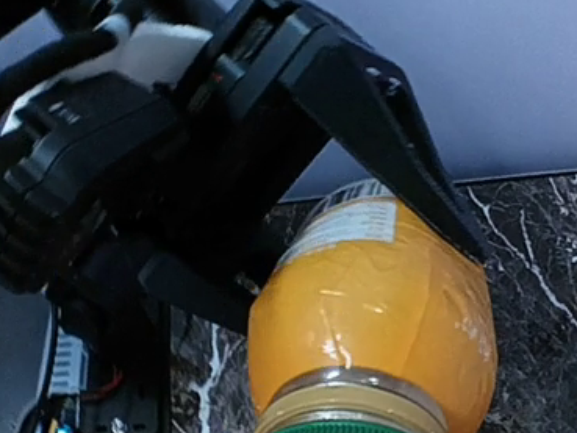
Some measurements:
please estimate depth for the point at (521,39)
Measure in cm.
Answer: Close to 53.7 cm.
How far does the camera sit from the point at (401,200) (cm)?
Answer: 14.4 cm, roughly.
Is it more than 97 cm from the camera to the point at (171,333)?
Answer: No
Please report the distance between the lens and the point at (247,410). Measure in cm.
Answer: I'd say 44.2 cm.
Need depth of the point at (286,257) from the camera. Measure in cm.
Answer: It's 13.4 cm away.
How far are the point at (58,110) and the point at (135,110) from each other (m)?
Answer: I get 0.019 m.
